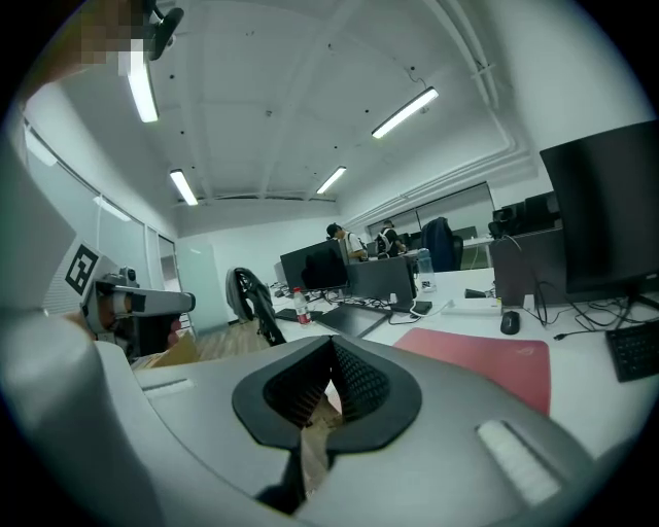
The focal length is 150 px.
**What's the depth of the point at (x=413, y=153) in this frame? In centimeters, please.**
277.8 cm.

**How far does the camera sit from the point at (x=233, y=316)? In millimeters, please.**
3332 mm.

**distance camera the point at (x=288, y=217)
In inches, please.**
178.7 in.

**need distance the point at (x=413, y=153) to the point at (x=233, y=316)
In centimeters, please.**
566.4 cm.

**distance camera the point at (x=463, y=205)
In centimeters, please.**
254.0 cm.

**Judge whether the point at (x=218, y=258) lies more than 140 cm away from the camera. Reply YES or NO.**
YES.

